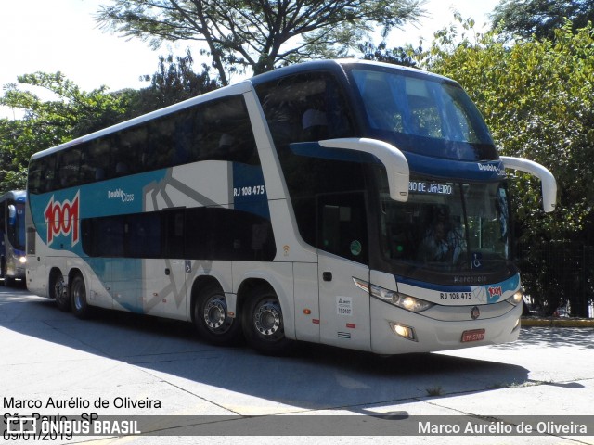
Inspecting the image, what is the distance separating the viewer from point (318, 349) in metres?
12.2

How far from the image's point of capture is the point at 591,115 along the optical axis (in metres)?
18.0

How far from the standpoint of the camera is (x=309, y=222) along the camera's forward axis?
10.6 meters

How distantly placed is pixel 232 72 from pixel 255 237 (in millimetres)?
19034

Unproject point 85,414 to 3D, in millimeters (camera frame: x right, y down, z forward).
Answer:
(-2048, 1868, 7656)

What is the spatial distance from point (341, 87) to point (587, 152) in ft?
30.8

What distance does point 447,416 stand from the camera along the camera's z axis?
7.50m

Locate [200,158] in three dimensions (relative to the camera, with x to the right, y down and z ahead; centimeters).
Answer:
(-158, -105, 1287)

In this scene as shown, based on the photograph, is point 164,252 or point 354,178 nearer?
point 354,178

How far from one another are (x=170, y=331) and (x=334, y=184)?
633cm

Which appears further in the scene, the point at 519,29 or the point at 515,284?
the point at 519,29

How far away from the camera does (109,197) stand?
15781 millimetres

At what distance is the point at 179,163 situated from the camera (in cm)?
1340

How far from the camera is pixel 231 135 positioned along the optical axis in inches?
475

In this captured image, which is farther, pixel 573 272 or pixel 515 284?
pixel 573 272

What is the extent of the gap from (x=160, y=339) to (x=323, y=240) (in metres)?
4.71

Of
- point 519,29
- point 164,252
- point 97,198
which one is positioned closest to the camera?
point 164,252

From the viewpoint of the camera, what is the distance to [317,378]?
9.71 metres

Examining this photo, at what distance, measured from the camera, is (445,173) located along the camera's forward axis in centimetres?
1004

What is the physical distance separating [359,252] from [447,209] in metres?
1.28

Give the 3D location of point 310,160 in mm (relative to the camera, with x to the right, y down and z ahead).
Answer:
(180, -825, 10547)

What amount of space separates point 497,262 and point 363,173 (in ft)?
7.49

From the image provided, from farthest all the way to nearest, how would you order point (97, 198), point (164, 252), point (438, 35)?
1. point (438, 35)
2. point (97, 198)
3. point (164, 252)
